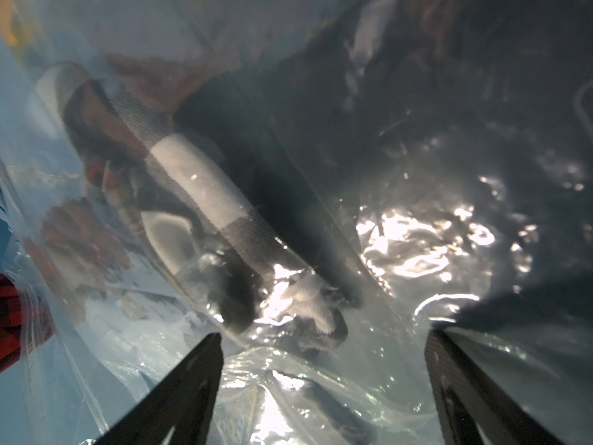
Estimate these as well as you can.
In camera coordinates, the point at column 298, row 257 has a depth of 106 mm.
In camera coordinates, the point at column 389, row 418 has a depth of 117 mm.
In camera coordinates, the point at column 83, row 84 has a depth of 119 mm.
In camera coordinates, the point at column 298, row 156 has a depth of 88 mm.
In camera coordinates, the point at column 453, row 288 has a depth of 77 mm.
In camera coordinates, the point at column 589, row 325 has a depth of 59 mm.
